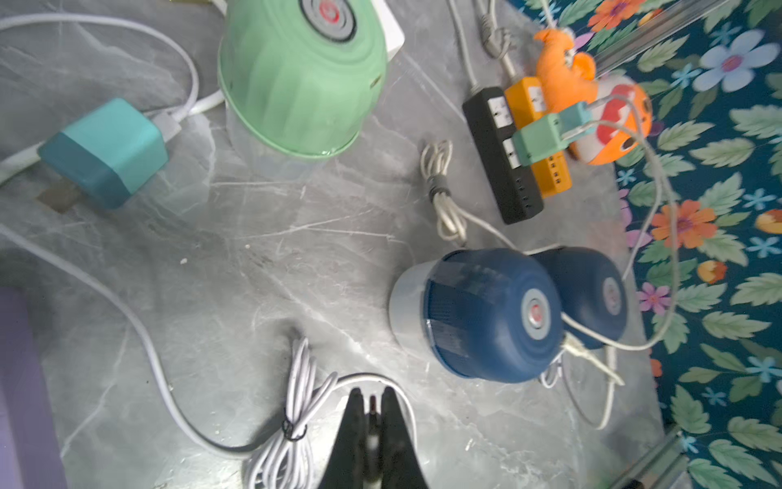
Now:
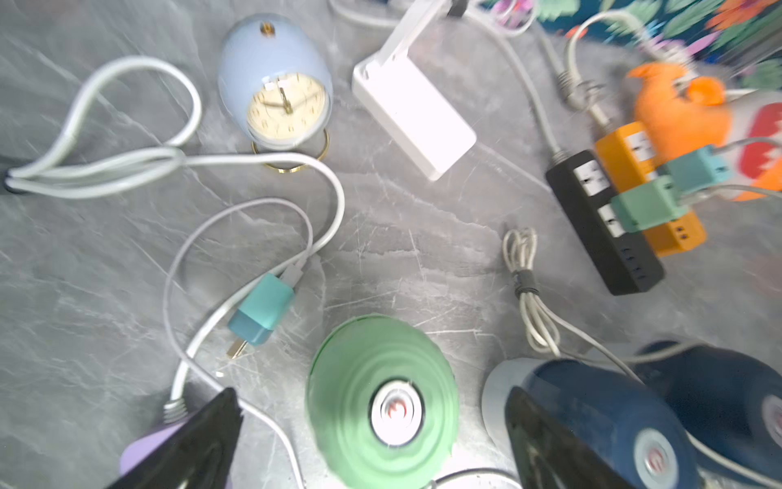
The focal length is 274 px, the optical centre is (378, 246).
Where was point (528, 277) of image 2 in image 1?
[442, 181]
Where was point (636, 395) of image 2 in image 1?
[527, 259]
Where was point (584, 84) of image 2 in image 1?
[501, 29]
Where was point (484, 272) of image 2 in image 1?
[401, 181]
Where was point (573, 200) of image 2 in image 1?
[483, 132]
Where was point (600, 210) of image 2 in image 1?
[504, 143]
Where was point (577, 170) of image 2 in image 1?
[490, 101]
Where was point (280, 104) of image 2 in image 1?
out of view
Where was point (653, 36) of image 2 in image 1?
[553, 18]
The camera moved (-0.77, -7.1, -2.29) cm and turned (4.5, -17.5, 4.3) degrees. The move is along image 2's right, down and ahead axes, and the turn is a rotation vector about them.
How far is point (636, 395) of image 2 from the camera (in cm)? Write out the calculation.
In image 1: (527, 259)
Lens distortion: small, but non-square pixels can throw off triangulation
Depth by eye ≈ 16.1 cm
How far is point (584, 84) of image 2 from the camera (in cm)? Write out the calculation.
In image 1: (501, 29)
Lens distortion: small, but non-square pixels can throw off triangulation
Depth by eye ≈ 35.7 cm
